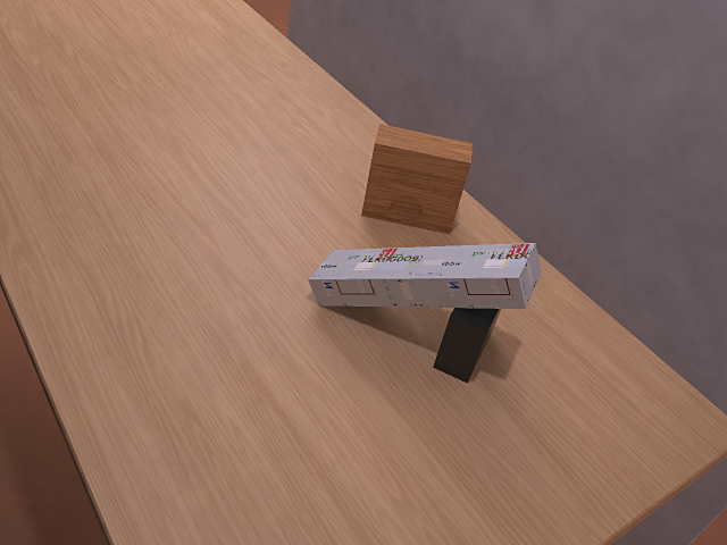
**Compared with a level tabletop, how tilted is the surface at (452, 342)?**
about 90 degrees

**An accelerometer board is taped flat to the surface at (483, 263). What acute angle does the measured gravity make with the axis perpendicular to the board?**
about 29 degrees

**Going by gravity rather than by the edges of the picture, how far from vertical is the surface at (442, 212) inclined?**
about 0 degrees

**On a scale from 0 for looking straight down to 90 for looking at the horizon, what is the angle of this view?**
about 49 degrees

